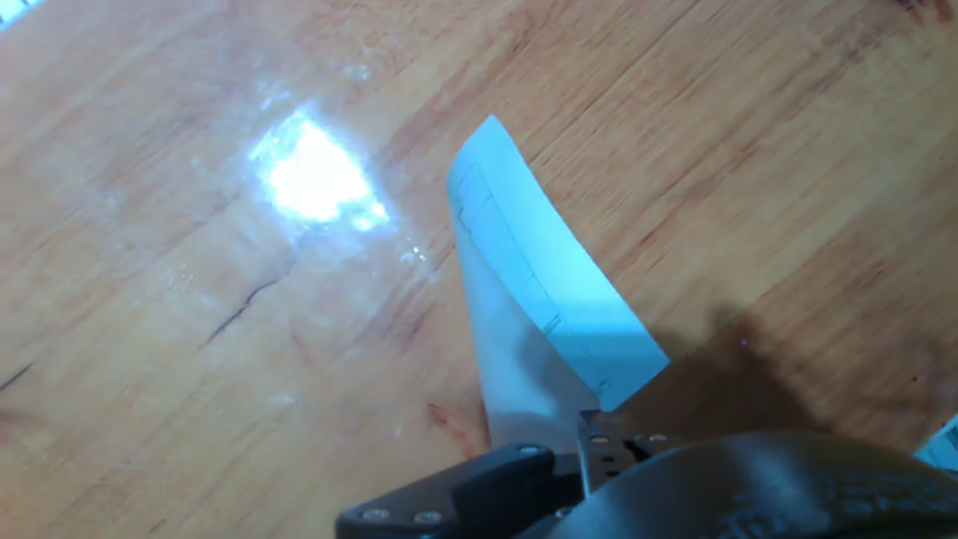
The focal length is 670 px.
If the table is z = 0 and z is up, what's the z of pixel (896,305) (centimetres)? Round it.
roughly 0 cm
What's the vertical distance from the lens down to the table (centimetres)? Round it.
roughly 45 cm
